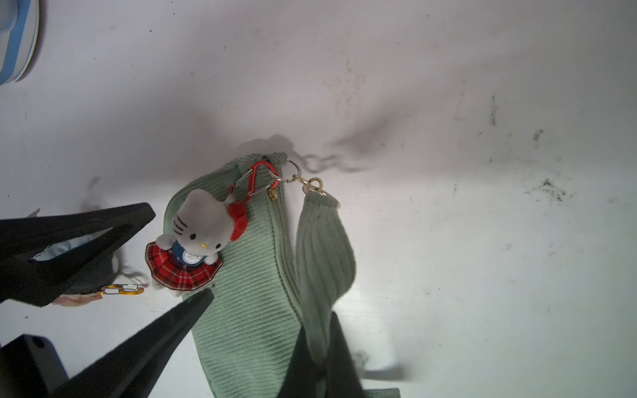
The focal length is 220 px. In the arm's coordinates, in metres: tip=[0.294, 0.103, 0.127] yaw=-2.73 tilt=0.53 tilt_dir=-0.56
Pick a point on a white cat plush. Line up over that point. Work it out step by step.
White cat plush: at (201, 224)
Where the gripper would land: (360, 251)
Gap right in the image ≈ -0.128 m
Gap up in the image ≈ 0.025 m
Image right, in the arm's axes = (cos(yaw), sin(yaw)) = (cos(-2.73), sin(-2.73)) = (-0.916, -0.400)
Image up, in the arm's axes = (-sin(yaw), cos(yaw)) = (0.400, -0.916)
Move = gap right × image right + gap up × image up = -0.128 × (-0.916, -0.400) + 0.025 × (0.400, -0.916) = (0.127, 0.028) m
Target = tip + move = (0.294, 0.103) + (0.127, 0.028) = (0.421, 0.131) m
Distance to move = √(0.127² + 0.028²) = 0.130 m
Lined up to begin with (within 0.02 m)? 0.130 ≥ 0.02, so no
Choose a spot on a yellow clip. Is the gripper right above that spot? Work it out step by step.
Yellow clip: at (120, 289)
Where the gripper would land: (360, 251)
Gap right in the image ≈ -0.312 m
Gap up in the image ≈ -0.071 m
Image right, in the arm's axes = (cos(yaw), sin(yaw)) = (cos(-2.73), sin(-2.73)) = (-0.916, -0.400)
Image up, in the arm's axes = (-sin(yaw), cos(yaw)) = (0.400, -0.916)
Move = gap right × image right + gap up × image up = -0.312 × (-0.916, -0.400) + (-0.071) × (0.400, -0.916) = (0.257, 0.190) m
Target = tip + move = (0.294, 0.103) + (0.257, 0.190) = (0.551, 0.293) m
Distance to move = √(0.257² + 0.190²) = 0.320 m
Lined up (within 0.02 m)? 0.320 ≥ 0.02, so no
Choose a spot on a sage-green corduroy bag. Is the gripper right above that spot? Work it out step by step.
Sage-green corduroy bag: at (247, 310)
Where the gripper would land: (360, 251)
Gap right in the image ≈ -0.108 m
Gap up in the image ≈ -0.059 m
Image right, in the arm's axes = (cos(yaw), sin(yaw)) = (cos(-2.73), sin(-2.73)) = (-0.916, -0.400)
Image up, in the arm's axes = (-sin(yaw), cos(yaw)) = (0.400, -0.916)
Move = gap right × image right + gap up × image up = -0.108 × (-0.916, -0.400) + (-0.059) × (0.400, -0.916) = (0.075, 0.097) m
Target = tip + move = (0.294, 0.103) + (0.075, 0.097) = (0.369, 0.200) m
Distance to move = √(0.075² + 0.097²) = 0.123 m
Lined up (within 0.02 m)? 0.123 ≥ 0.02, so no
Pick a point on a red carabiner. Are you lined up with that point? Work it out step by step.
Red carabiner: at (256, 179)
Where the gripper would land: (360, 251)
Gap right in the image ≈ -0.092 m
Gap up in the image ≈ 0.061 m
Image right, in the arm's axes = (cos(yaw), sin(yaw)) = (cos(-2.73), sin(-2.73)) = (-0.916, -0.400)
Image up, in the arm's axes = (-sin(yaw), cos(yaw)) = (0.400, -0.916)
Move = gap right × image right + gap up × image up = -0.092 × (-0.916, -0.400) + 0.061 × (0.400, -0.916) = (0.109, -0.019) m
Target = tip + move = (0.294, 0.103) + (0.109, -0.019) = (0.403, 0.084) m
Distance to move = √(0.109² + (-0.019)²) = 0.111 m
Lined up (within 0.02 m)? 0.111 ≥ 0.02, so no
